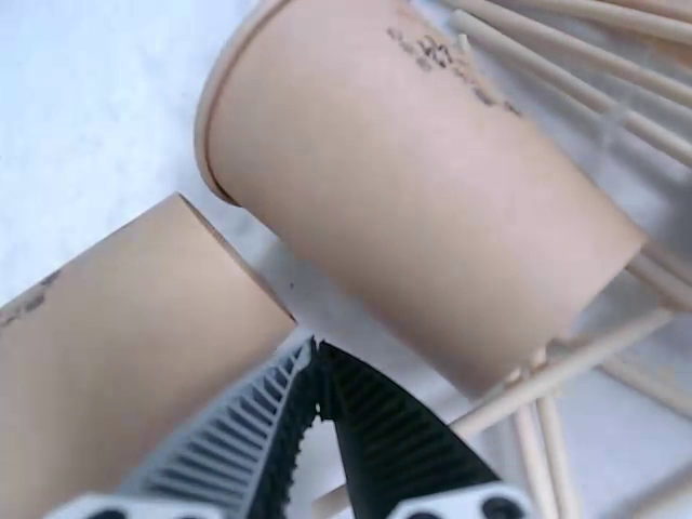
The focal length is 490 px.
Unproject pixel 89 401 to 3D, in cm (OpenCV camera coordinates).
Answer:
(-5.6, 3.1, 10.6)

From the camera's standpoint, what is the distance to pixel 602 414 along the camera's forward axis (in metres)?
0.130

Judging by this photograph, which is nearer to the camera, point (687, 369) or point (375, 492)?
point (375, 492)

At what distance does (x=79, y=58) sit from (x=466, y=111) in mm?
178

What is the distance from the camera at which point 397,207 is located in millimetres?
93

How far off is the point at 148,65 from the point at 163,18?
21 mm

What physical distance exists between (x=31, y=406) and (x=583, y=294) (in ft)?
0.370

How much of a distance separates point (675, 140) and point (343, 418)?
4.71 inches

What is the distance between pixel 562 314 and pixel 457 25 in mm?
117

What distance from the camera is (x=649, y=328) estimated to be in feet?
0.423

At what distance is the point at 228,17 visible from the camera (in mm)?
187

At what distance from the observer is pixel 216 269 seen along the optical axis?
113 millimetres

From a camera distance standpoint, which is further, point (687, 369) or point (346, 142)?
point (687, 369)

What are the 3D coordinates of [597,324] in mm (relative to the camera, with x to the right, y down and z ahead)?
(69, 18, 135)

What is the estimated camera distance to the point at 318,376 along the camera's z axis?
11.6 centimetres

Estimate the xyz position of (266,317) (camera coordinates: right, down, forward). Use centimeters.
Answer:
(-1.9, 1.4, 11.9)

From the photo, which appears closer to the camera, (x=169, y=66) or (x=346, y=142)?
(x=346, y=142)

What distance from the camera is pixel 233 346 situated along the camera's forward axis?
0.378ft

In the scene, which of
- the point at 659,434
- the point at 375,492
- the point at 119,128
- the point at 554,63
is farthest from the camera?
the point at 119,128

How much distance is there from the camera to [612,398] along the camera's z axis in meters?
0.130

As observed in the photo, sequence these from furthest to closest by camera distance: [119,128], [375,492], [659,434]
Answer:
[119,128] > [659,434] > [375,492]

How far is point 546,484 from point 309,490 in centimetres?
6.5

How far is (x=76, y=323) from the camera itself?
109mm
